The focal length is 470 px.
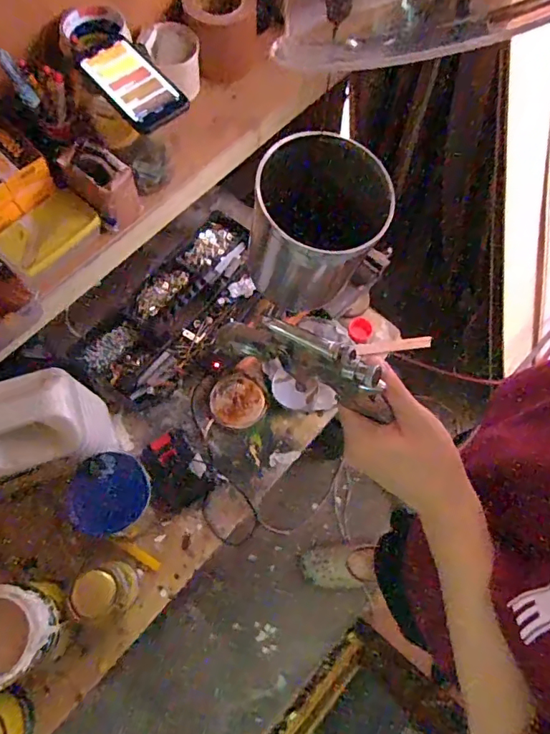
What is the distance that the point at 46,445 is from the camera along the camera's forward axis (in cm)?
52.5

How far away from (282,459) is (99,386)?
304 mm

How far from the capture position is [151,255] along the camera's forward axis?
0.813 metres

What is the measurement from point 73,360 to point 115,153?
1.036 feet

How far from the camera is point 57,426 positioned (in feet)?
1.716

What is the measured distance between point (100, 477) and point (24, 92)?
0.498 m

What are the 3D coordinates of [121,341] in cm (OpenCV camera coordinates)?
(-24.9, -4.1, 76.9)

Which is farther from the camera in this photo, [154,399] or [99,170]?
[154,399]

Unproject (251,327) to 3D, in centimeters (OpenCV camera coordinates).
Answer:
(-3.8, -6.5, 77.3)

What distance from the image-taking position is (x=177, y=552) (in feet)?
2.211

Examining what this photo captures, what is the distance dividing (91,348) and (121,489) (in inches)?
9.57

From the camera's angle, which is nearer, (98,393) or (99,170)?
(99,170)

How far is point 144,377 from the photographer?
74.7 centimetres

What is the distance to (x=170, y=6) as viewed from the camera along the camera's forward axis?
0.701m

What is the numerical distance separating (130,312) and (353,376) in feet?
1.769

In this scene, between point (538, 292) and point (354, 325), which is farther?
point (538, 292)

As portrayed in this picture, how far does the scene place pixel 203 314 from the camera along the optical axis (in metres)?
0.781

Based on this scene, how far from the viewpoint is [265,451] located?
2.385ft

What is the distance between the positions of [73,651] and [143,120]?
2.202 ft

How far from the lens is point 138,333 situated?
2.538 ft

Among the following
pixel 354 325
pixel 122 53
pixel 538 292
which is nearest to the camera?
pixel 122 53

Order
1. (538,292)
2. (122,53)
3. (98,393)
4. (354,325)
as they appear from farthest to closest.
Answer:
(538,292) → (354,325) → (98,393) → (122,53)

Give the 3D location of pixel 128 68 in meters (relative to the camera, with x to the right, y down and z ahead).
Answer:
(-0.179, -0.365, 0.580)
